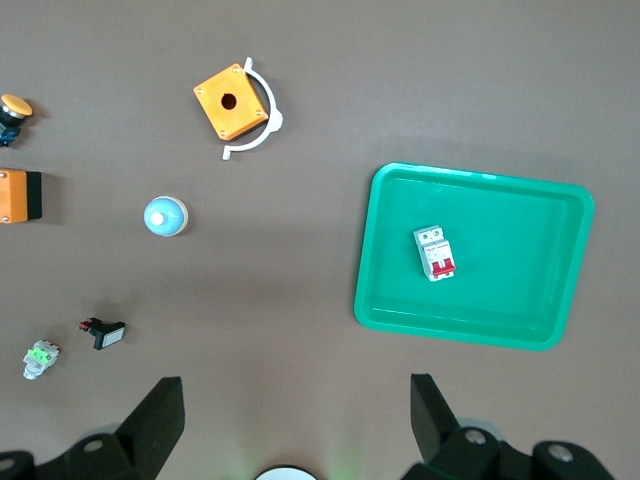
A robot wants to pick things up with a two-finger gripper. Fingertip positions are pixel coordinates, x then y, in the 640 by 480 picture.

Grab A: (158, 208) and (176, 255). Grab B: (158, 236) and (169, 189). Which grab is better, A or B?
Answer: B

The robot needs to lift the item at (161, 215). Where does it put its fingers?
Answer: [[161, 190], [177, 239]]

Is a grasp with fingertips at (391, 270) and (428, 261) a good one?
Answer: No

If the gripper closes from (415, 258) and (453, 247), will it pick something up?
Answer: Yes

